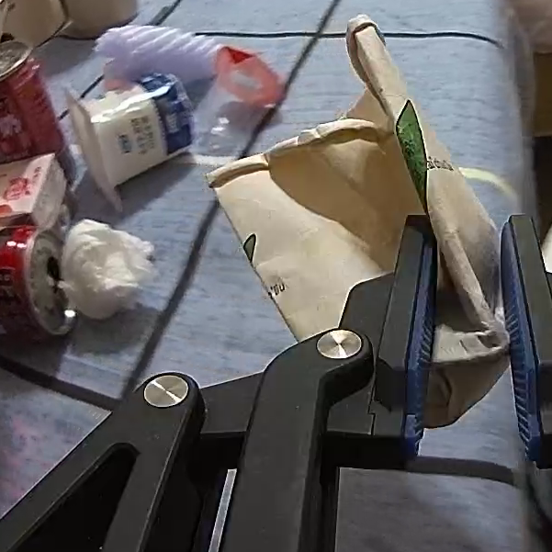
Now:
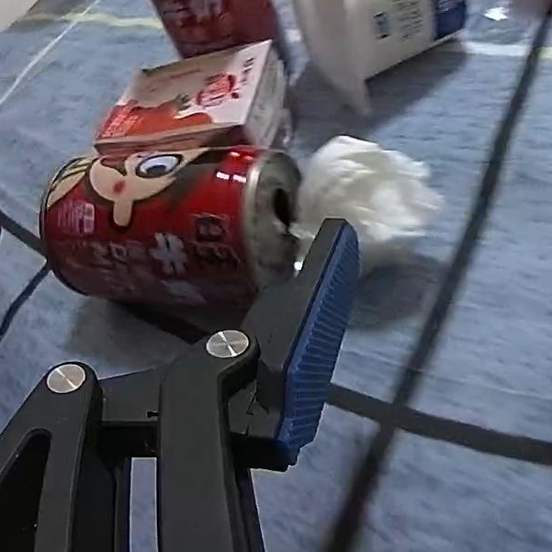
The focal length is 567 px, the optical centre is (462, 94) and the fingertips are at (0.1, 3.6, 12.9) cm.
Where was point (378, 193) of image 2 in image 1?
[109, 258]
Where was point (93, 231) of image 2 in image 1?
out of view
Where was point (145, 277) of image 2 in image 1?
out of view
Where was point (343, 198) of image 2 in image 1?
[84, 260]
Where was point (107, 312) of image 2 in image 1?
out of view
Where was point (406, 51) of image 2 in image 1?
[146, 163]
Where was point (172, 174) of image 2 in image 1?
out of view
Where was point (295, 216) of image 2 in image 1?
[61, 275]
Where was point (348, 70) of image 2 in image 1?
[105, 177]
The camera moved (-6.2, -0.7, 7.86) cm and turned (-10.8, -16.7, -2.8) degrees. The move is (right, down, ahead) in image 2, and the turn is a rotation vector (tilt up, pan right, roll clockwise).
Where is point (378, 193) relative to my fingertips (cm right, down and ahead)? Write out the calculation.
In image 1: (109, 258)
Lens distortion: too large to triangulate
Depth ≈ 15.9 cm
Right of the camera = (x - centre x) · depth / focal length = (378 - 462) · 15.9 / 567 = -2.4 cm
Down from the camera = (y - centre y) · depth / focal length = (193 - 94) · 15.9 / 567 = 2.8 cm
From the fingertips = (right, down, depth) - fingertips = (-2.4, 2.8, 15.9) - (0.1, 3.6, 12.9) = (-2.5, -0.8, 3.0) cm
Between the fingers? no
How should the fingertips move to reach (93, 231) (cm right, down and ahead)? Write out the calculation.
In image 1: out of view, so can't triangulate
Depth ≈ 14.0 cm
Right of the camera ≈ -11.1 cm
Down from the camera ≈ 4.1 cm
From the fingertips = (right, down, depth) - fingertips = (-11.1, 4.1, 14.0) - (0.1, 3.6, 12.9) = (-11.2, 0.5, 1.1) cm
Between the fingers? no
